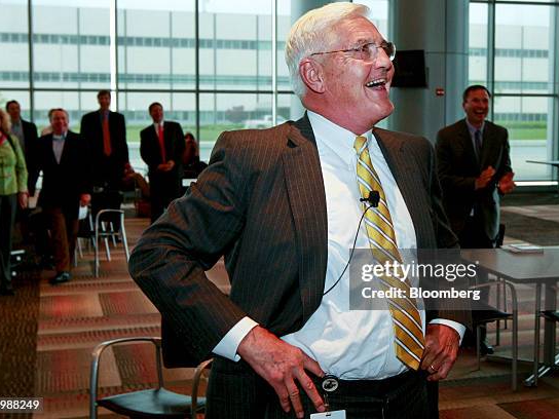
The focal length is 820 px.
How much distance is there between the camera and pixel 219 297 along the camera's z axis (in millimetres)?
1724

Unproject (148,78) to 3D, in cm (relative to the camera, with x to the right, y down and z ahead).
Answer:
(-263, -263, 1642)

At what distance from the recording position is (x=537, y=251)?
16.9ft

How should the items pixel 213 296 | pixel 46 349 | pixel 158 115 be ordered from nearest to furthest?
pixel 213 296 → pixel 46 349 → pixel 158 115

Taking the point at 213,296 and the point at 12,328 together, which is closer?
the point at 213,296

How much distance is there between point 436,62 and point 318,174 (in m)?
11.9

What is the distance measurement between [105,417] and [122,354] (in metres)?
1.34

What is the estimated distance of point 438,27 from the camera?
43.5 ft

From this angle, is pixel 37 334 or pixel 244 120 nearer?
pixel 37 334

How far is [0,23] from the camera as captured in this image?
51.2 feet

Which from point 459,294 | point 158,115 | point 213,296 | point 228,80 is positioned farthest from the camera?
point 228,80

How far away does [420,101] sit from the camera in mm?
13362

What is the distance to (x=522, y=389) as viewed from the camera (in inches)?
193

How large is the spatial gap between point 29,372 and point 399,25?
32.4ft

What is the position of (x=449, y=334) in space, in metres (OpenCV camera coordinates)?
(0.42, 0.31, 1.99)

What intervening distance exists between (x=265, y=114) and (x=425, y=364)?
15.5 m

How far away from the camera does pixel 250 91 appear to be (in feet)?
55.9

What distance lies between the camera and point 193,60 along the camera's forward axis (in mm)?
16781

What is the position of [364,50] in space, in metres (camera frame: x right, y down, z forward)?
(0.20, -0.37, 1.91)

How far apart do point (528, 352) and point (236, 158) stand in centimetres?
437

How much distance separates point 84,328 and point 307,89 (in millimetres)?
4827

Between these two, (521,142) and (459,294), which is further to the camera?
(521,142)

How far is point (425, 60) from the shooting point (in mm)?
13291
